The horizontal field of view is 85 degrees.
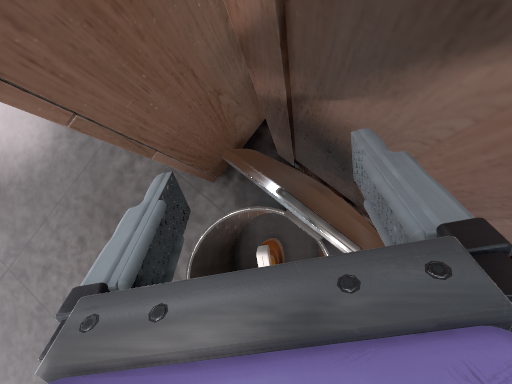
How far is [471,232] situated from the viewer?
0.072 metres

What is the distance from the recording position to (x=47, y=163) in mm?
936

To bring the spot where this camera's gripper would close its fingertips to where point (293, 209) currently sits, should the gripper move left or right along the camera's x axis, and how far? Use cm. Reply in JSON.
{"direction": "right", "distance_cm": 2.3}

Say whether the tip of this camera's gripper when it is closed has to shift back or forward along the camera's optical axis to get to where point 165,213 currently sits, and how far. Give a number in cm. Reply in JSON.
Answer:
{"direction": "back", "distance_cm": 1.9}

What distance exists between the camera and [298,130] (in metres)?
0.425

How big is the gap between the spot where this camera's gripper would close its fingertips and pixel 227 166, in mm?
658

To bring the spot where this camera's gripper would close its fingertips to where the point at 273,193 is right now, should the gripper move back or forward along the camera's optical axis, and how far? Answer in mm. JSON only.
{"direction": "forward", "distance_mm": 60}

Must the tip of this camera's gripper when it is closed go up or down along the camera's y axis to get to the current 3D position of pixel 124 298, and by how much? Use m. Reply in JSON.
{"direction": "down", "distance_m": 0.036}

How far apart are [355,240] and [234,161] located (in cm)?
12.1

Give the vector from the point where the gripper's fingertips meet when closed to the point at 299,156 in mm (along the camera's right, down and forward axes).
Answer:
(90, -68, 455)

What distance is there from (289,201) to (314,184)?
0.209 ft

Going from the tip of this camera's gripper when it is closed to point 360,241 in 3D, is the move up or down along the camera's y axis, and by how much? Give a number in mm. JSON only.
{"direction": "down", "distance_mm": 46}

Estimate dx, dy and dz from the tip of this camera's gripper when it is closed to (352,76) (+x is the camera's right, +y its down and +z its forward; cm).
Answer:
(6.4, -7.2, 4.5)

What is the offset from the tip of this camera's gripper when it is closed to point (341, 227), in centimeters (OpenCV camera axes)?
(5.8, 3.5, 4.9)

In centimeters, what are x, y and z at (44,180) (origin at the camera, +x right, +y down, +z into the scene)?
(-70.5, -3.8, 93.2)

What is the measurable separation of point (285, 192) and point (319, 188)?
0.200 ft

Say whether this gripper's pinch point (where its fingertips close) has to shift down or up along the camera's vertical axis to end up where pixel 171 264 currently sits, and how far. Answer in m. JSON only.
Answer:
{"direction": "down", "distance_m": 0.042}

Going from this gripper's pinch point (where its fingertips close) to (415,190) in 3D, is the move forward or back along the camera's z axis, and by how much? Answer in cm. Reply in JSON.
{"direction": "back", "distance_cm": 6.2}

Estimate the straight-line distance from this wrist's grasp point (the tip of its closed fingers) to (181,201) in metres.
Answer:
0.048

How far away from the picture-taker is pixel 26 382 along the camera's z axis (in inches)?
34.69
